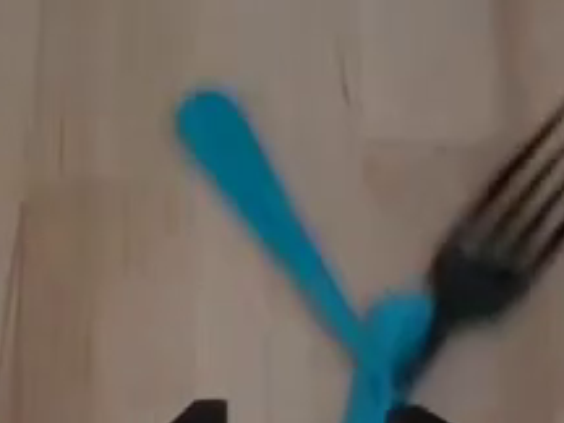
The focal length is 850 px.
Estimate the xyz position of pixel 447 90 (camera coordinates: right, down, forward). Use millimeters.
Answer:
(47, -34, 251)

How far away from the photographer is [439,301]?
22.2cm

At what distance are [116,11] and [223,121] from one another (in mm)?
45

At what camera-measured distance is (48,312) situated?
8.08 inches

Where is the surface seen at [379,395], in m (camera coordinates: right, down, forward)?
(0.024, 0.046, 0.210)

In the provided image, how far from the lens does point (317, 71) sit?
0.246 meters

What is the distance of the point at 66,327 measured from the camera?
205 mm

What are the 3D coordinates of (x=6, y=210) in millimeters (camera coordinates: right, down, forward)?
(-70, 0, 214)

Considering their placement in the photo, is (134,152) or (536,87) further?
(536,87)

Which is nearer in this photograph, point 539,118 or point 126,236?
point 126,236

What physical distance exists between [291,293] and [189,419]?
0.122 m

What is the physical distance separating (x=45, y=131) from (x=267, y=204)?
0.203 feet

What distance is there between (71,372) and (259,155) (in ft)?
0.252

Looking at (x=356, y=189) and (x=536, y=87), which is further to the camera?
(x=536, y=87)

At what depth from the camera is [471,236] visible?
23.1 cm

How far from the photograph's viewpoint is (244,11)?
250mm

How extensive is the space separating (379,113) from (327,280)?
0.175 ft

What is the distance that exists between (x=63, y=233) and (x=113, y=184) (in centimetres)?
1.9

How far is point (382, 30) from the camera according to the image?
0.256 m

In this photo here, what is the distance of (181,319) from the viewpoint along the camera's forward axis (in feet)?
0.690

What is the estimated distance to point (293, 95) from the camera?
242 millimetres
